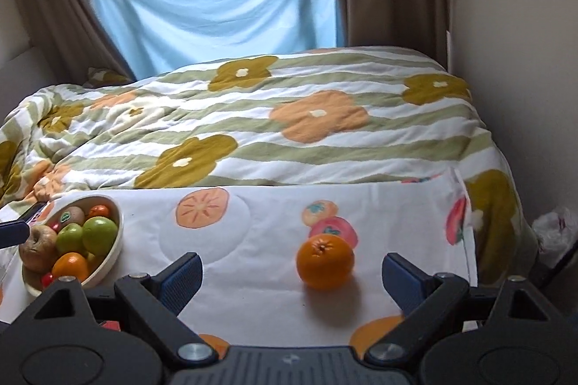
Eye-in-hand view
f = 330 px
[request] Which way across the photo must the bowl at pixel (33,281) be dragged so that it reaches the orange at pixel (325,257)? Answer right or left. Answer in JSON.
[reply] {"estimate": "right"}
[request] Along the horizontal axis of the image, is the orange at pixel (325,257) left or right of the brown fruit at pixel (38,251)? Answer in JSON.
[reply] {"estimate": "right"}
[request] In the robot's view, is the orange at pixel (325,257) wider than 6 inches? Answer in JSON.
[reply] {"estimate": false}
